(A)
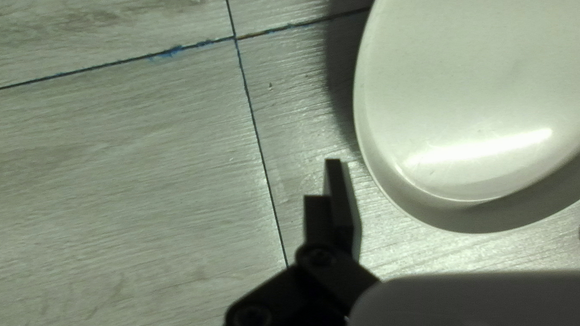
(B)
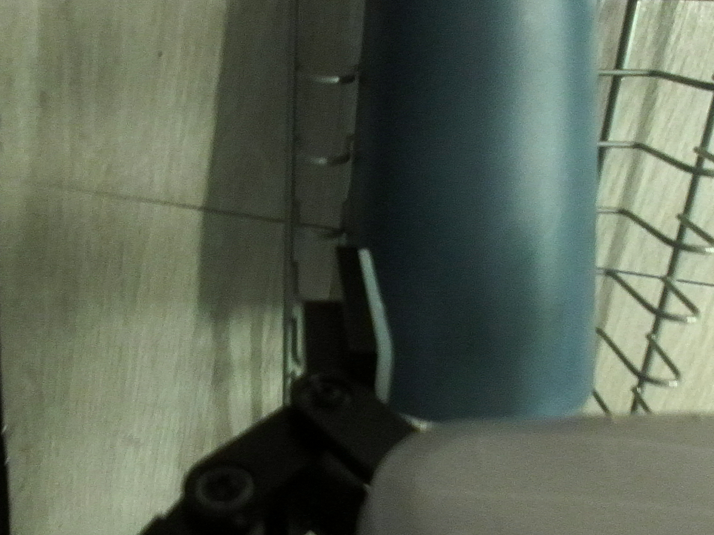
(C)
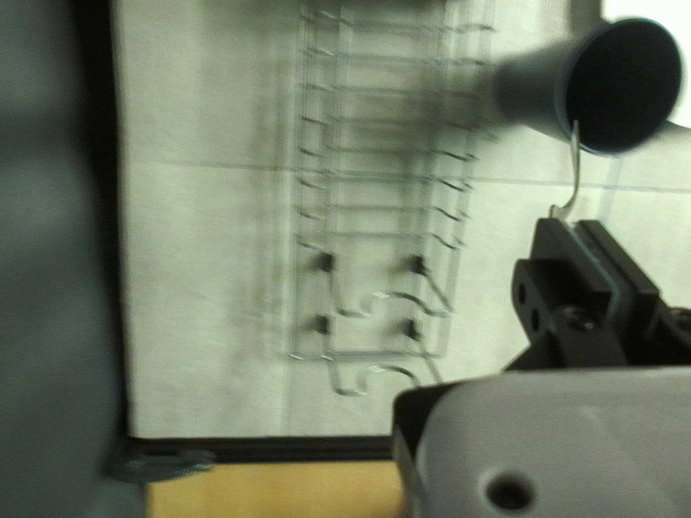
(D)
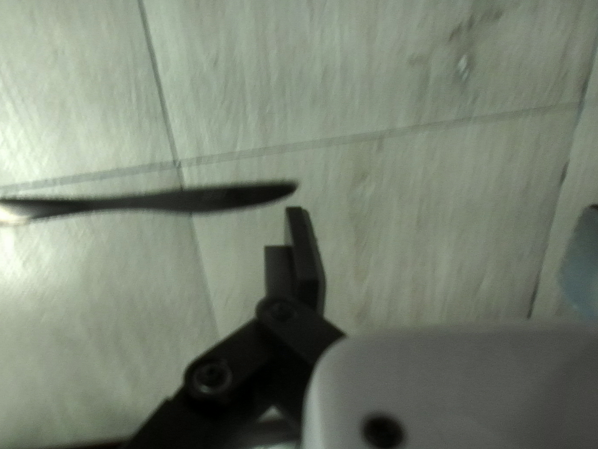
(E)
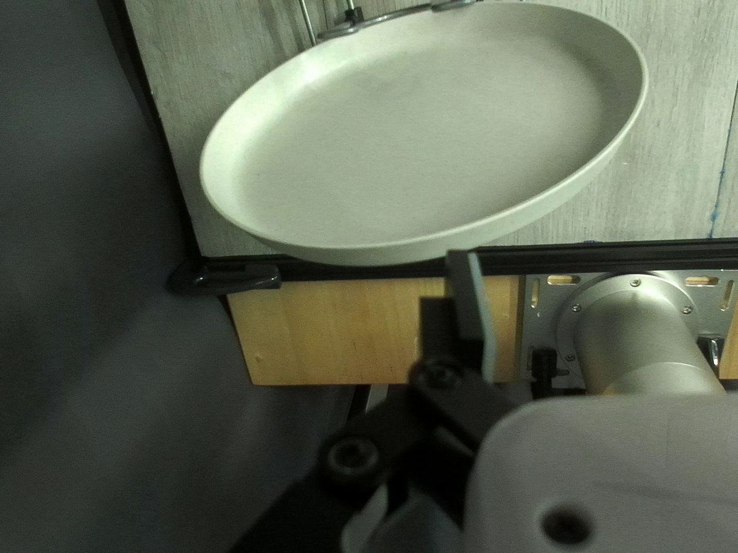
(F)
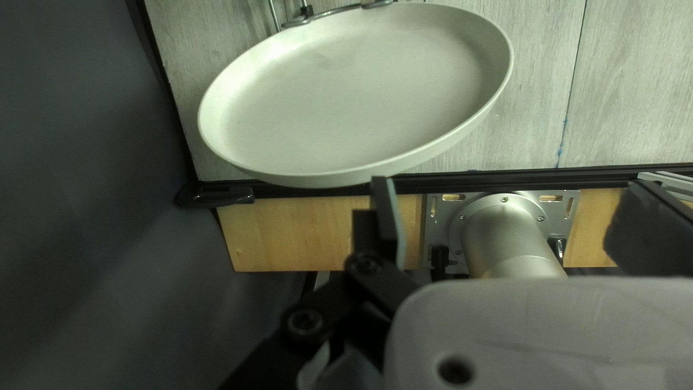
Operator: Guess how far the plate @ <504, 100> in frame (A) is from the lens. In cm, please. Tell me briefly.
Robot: I'd say 30.6cm.
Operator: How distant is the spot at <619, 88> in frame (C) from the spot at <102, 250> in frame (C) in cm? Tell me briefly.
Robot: Around 47.4cm.
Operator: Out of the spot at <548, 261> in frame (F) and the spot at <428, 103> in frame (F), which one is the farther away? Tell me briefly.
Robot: The spot at <548, 261> in frame (F) lies farther out.
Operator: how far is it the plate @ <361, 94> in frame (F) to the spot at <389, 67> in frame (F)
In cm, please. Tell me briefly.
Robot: Just about 4.7cm.
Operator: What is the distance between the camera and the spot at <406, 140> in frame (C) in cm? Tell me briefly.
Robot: The spot at <406, 140> in frame (C) sits about 48.1cm away.
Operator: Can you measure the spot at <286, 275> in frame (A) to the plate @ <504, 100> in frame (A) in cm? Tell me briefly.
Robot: roughly 26.3cm
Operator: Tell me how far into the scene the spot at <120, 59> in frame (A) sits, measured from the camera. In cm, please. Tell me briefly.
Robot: About 23.8cm from the camera.
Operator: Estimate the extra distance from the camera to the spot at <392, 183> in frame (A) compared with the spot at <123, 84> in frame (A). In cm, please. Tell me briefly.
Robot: by 6.9cm
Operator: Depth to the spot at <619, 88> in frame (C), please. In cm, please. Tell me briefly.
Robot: Estimated at 39.3cm.
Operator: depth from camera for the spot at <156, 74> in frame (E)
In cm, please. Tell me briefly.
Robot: Maybe 47.4cm.
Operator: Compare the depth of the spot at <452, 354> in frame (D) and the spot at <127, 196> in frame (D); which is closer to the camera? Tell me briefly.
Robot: It's the spot at <452, 354> in frame (D).
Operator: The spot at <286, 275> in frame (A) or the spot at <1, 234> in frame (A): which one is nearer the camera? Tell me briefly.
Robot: Should be the spot at <286, 275> in frame (A).
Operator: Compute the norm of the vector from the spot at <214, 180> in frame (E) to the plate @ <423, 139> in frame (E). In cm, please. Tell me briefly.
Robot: 12.5cm or so.
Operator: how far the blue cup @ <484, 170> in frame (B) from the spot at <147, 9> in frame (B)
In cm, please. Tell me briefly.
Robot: About 15.3cm apart.
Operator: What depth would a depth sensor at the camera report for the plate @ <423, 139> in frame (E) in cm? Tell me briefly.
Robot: Somewhere near 33.4cm.
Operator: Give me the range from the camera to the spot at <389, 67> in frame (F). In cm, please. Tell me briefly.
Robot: Roughly 35.8cm from the viewpoint.
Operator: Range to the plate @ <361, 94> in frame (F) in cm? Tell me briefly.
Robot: Roughly 33.7cm from the viewpoint.
